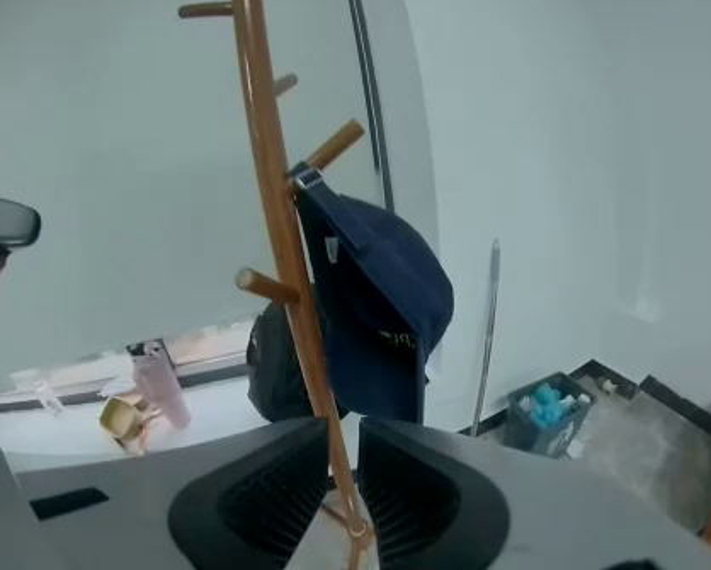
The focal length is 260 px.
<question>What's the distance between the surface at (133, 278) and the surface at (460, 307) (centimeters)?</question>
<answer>Close to 96.6 centimetres.</answer>
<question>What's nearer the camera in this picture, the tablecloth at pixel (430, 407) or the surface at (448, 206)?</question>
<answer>I can't find the tablecloth in this picture.</answer>
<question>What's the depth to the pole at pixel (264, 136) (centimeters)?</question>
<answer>Estimated at 20.9 centimetres.</answer>
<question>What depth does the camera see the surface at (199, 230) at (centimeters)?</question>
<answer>Around 65.5 centimetres.</answer>
